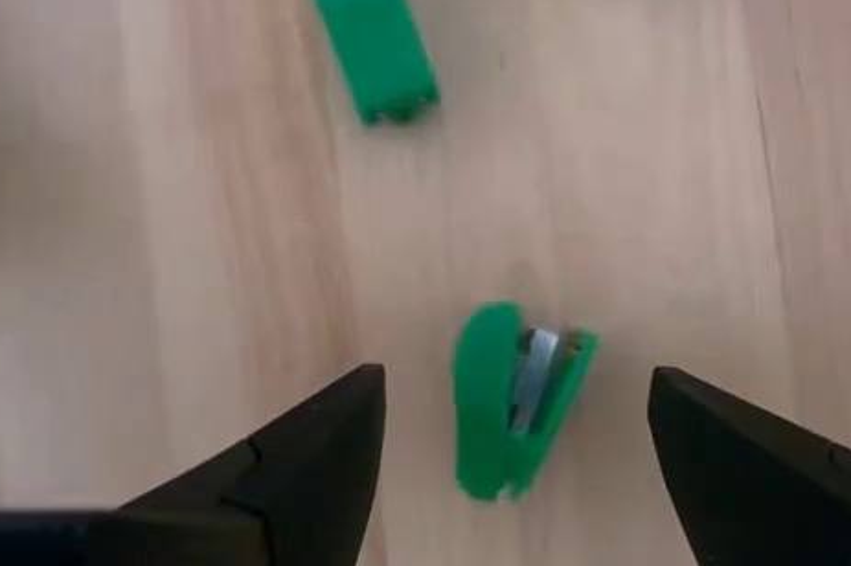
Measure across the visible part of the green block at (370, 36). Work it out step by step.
Physical size ≈ 1.7 cm
Edges: (334, 51), (412, 21)
Size in the image = √((412 − 334)² + (51 − 21)²) = 84 px
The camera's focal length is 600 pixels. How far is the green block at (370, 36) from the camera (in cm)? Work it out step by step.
Depth = focal length × physical size ÷ size in the image = 600 × 1.7 ÷ 84 = 12.1 cm
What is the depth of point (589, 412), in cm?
13.3
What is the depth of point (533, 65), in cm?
13.3
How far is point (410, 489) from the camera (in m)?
0.135
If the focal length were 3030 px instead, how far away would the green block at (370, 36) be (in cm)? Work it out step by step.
Depth = focal length × physical size ÷ size in the image = 3030 × 1.7 ÷ 84 = 61.3 cm
